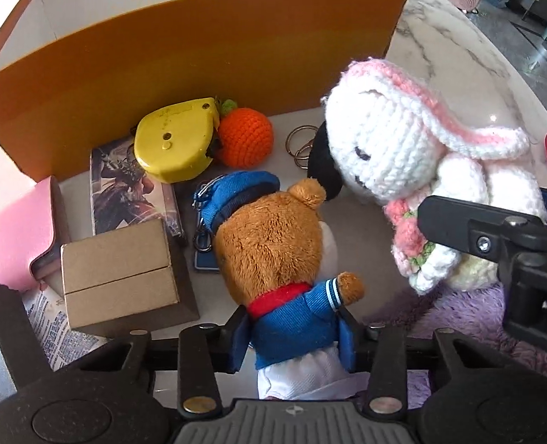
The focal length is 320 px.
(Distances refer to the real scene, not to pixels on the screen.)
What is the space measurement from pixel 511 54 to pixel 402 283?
1831 millimetres

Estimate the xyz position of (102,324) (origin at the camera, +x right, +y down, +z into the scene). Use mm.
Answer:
(-84, 48, 132)

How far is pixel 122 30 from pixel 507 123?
0.40 metres

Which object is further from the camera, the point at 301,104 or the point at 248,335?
the point at 301,104

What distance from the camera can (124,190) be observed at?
7.50 inches

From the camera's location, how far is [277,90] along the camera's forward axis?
0.762 feet

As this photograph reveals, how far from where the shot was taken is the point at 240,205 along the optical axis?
15.2cm

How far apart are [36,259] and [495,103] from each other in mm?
492

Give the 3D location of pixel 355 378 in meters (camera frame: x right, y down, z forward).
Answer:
(0.035, 0.068, 0.123)

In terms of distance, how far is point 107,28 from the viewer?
0.432ft

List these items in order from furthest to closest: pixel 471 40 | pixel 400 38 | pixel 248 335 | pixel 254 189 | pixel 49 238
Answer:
pixel 471 40 > pixel 400 38 > pixel 49 238 > pixel 254 189 > pixel 248 335

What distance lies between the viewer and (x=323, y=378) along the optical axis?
4.76 inches

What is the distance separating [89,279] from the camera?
0.449 ft

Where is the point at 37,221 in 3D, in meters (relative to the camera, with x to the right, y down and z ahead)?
(-0.172, -0.003, 0.184)

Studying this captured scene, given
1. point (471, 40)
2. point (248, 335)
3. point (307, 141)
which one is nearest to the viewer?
point (248, 335)

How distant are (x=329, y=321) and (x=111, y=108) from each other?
7.45 inches

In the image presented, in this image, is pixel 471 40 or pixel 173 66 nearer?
pixel 173 66

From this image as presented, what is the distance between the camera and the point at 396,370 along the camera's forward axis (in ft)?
0.23

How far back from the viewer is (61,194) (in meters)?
0.21

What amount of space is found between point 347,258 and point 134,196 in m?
0.15

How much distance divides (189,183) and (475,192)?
18.1 centimetres

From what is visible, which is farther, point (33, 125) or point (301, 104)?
point (301, 104)

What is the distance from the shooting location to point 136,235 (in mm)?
148
